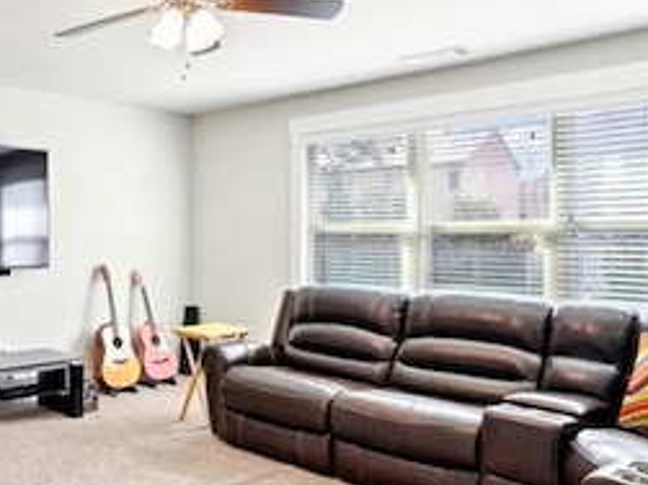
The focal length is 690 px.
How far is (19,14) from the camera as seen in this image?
3.18 meters

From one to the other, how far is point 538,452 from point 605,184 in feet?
6.50

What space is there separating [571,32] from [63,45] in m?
2.81

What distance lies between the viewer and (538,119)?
4767 millimetres

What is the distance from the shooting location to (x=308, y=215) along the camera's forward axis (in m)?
5.64

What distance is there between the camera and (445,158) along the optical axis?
5.11 m

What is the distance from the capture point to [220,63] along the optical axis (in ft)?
14.5

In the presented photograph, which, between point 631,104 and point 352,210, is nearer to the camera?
point 631,104

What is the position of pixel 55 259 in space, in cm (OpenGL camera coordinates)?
(-207, -13, -503)

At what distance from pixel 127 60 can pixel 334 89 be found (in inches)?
69.2

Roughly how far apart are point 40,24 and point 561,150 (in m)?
3.14

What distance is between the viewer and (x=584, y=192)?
4635 mm

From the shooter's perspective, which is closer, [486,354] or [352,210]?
[486,354]

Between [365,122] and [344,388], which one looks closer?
[344,388]

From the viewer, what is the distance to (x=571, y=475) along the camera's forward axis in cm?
312

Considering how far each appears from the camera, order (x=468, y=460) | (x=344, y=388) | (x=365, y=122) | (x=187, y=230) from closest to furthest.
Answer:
(x=468, y=460)
(x=344, y=388)
(x=365, y=122)
(x=187, y=230)

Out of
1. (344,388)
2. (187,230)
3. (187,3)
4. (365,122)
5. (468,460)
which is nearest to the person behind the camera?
(187,3)

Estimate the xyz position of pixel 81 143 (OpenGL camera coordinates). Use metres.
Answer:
(-1.92, 0.80, -5.20)

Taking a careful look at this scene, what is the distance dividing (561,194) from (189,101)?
273 cm

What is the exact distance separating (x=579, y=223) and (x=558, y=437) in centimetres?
182

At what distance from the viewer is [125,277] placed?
561 centimetres

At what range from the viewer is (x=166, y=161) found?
601 centimetres

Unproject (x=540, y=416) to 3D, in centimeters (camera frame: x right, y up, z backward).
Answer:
(83, -72, -323)
